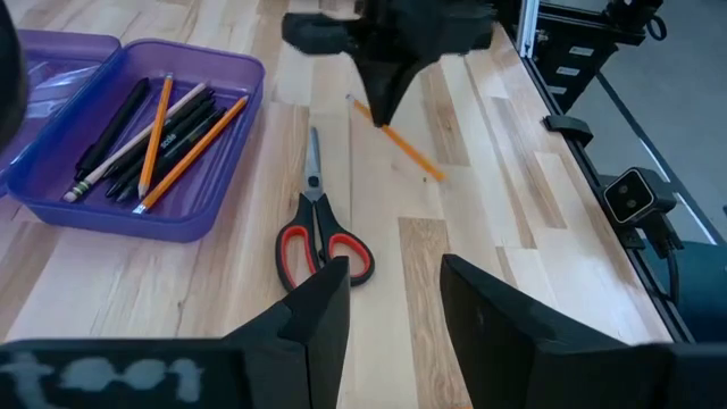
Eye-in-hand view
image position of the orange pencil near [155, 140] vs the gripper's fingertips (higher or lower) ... higher
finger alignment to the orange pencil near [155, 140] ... left 19.5 centimeters, then up 0.2 centimeters
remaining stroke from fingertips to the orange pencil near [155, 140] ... 22.3 centimeters
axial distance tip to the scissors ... 21.4 centimeters
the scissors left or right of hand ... left
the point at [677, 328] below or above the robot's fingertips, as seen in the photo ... below
